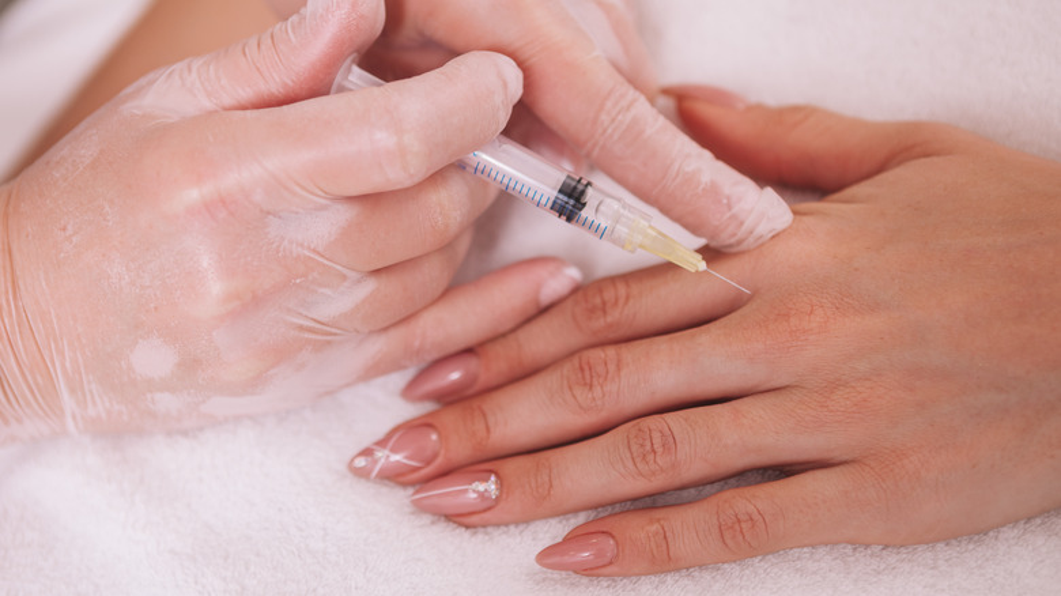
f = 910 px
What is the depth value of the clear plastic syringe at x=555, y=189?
186 millimetres
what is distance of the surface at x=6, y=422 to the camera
191 millimetres
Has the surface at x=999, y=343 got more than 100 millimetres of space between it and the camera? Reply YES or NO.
YES
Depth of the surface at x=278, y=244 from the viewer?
178 millimetres
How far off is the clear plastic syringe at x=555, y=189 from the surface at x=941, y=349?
82 millimetres
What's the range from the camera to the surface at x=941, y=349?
175 millimetres
